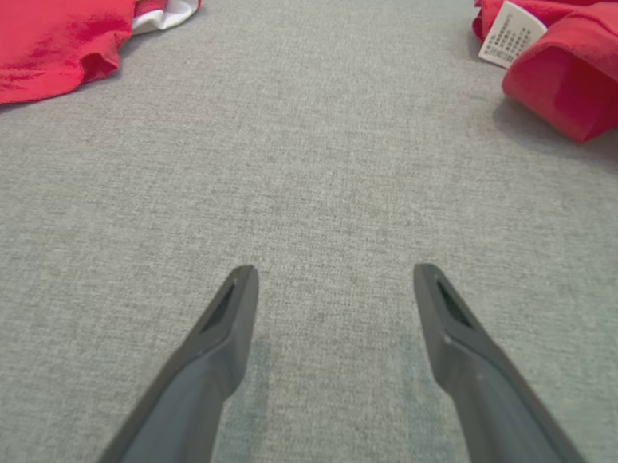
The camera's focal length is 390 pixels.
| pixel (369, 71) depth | 0.221 m |
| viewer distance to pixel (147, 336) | 0.127 m |
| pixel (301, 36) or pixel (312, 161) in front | pixel (312, 161) |
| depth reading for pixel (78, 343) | 0.127 m |
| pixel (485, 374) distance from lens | 0.066 m |
